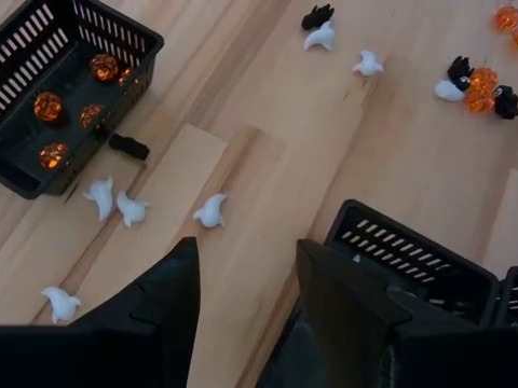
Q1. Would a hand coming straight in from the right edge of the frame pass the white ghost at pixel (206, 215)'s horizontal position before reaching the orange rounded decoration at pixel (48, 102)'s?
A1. yes

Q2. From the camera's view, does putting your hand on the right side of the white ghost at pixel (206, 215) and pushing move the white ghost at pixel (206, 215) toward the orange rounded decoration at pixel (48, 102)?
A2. yes

